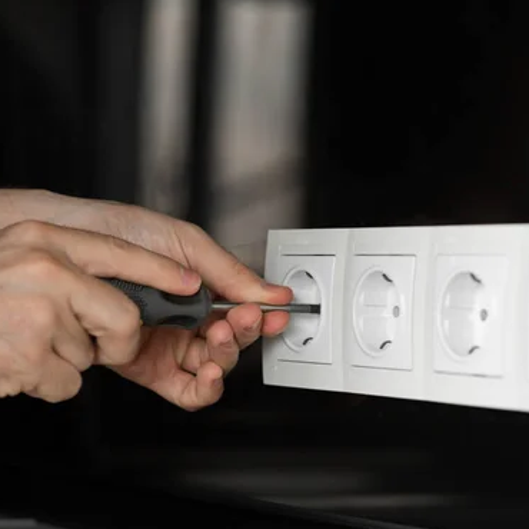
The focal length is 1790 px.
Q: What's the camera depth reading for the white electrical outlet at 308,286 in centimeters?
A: 93.5cm
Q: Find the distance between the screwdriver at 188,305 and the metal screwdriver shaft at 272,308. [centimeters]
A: 6.8cm
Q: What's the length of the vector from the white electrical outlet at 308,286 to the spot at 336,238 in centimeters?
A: 3.3cm
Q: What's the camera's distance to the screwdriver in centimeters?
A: 85.8cm
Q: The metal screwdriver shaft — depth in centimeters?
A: 91.2cm
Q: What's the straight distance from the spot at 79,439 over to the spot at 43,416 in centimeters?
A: 3.8cm
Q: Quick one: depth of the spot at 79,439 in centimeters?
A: 114.0cm
